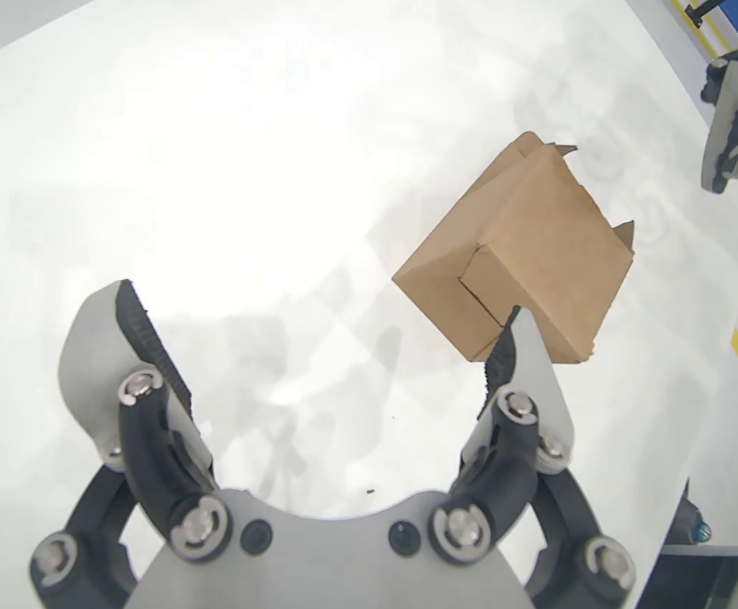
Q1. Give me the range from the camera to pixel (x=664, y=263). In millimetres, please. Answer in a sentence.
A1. From the viewpoint of this photo, pixel (x=664, y=263) is 364mm away.

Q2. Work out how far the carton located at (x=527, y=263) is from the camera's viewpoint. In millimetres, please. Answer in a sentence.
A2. The carton located at (x=527, y=263) has a depth from the camera of 162mm.

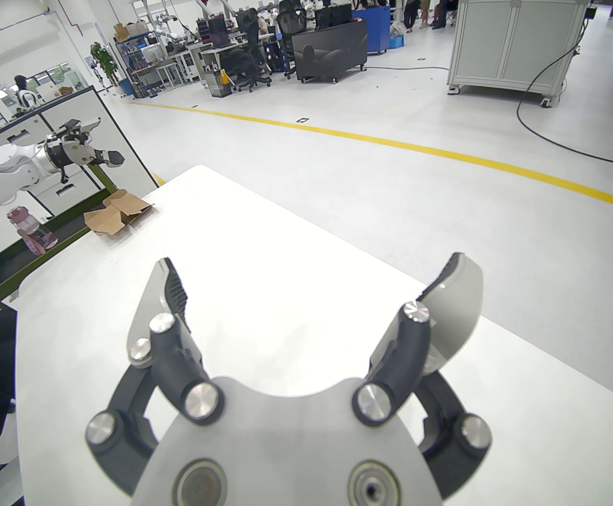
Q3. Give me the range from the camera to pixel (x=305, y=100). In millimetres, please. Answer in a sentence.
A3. From the viewpoint of this photo, pixel (x=305, y=100) is 2987mm away.

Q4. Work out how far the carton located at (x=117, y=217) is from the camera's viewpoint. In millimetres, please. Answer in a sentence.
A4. The carton located at (x=117, y=217) has a depth from the camera of 541mm.

